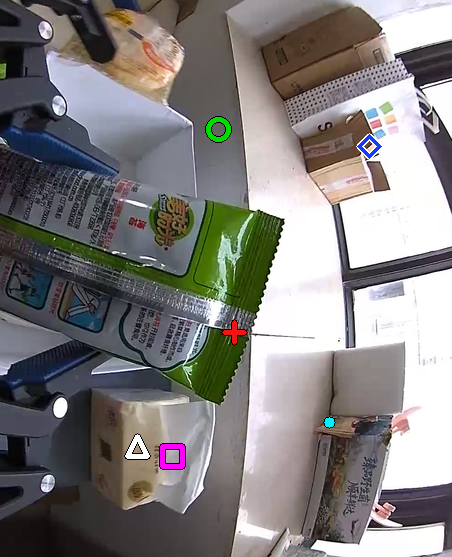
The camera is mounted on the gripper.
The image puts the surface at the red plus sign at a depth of ten centimetres.
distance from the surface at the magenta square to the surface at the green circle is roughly fifty centimetres
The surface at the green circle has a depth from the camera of forty-five centimetres.
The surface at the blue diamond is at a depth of fifty-seven centimetres.
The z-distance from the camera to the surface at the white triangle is twenty-four centimetres.
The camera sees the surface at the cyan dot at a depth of fifty-three centimetres.
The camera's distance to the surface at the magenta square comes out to twenty-four centimetres.
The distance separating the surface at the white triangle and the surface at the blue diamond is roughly seventy-four centimetres.
